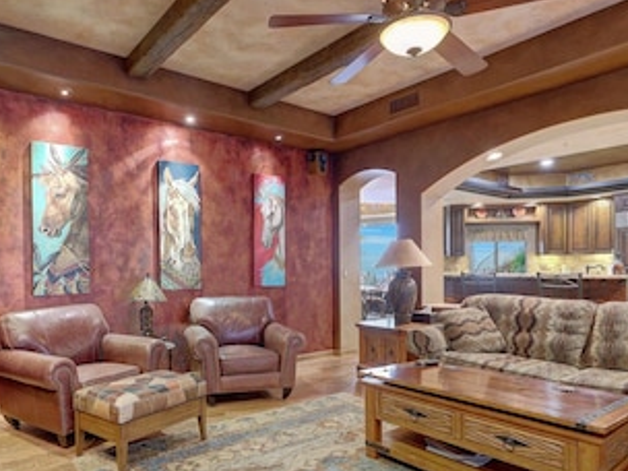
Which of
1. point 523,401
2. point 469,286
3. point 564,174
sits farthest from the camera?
point 564,174

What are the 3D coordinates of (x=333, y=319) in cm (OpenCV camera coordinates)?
(21, 117, 654)

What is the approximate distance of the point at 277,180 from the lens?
234 inches

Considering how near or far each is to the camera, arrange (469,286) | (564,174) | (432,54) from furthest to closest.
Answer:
(564,174)
(469,286)
(432,54)

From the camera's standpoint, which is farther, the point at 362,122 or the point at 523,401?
the point at 362,122

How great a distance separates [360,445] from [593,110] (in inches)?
131

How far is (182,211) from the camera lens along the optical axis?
5008 millimetres

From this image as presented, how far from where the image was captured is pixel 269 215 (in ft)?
19.0

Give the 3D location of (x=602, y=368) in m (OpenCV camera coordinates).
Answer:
(2.06, 1.00, 3.72)

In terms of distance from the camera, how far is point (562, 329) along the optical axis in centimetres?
405

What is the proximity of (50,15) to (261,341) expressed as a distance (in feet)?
10.6

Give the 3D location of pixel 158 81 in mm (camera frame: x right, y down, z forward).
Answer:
(-1448, -1364, 4401)

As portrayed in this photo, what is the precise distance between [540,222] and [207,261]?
295 inches

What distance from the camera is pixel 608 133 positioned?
675cm

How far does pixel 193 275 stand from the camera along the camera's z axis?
5052 millimetres

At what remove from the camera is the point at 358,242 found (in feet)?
22.4

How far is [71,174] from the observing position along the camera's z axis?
421 cm

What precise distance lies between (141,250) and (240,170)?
1559 millimetres

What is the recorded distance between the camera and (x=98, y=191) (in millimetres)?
4427

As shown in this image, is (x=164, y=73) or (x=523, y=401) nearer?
(x=523, y=401)

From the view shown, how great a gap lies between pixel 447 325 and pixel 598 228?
6649mm

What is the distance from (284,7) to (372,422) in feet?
9.47
